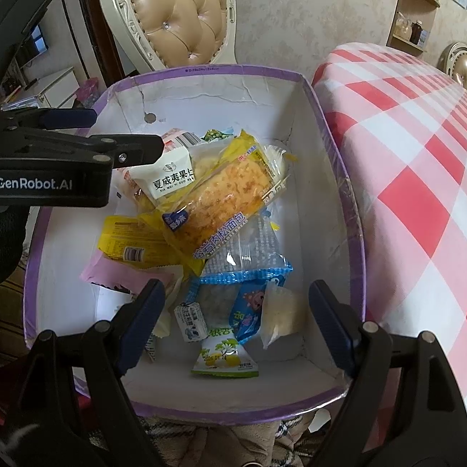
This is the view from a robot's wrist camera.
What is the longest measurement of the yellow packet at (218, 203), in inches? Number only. 4.5
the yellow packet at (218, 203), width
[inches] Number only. 2.1
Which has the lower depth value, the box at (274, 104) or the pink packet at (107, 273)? pink packet
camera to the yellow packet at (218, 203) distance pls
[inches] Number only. 7.0
